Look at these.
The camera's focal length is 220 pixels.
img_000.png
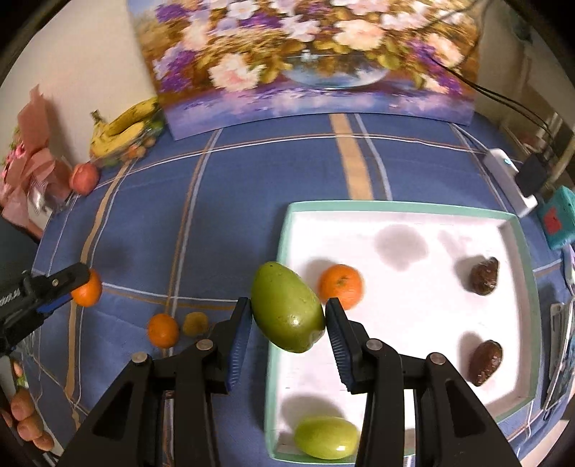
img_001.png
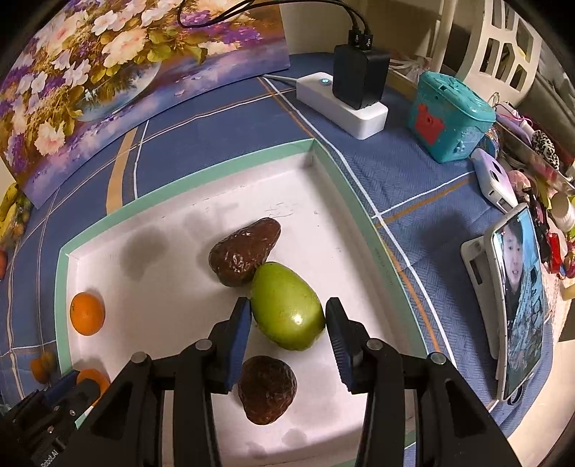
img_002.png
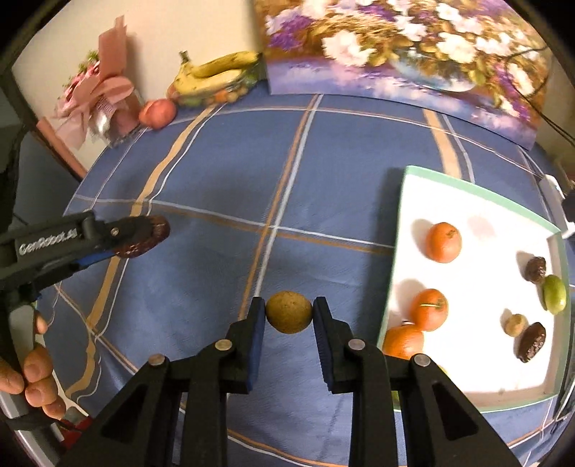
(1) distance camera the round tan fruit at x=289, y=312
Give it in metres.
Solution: 0.111
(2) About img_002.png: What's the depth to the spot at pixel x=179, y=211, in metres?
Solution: 0.260
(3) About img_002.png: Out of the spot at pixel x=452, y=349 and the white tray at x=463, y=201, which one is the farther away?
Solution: white tray at x=463, y=201
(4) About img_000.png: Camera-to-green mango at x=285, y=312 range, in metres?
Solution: 0.104
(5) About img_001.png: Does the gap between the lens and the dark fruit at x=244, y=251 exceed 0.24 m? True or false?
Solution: False.
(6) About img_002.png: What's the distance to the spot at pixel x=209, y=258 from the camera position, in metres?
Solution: 0.223
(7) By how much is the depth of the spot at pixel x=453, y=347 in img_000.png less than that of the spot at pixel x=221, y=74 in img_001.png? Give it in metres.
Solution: 0.108
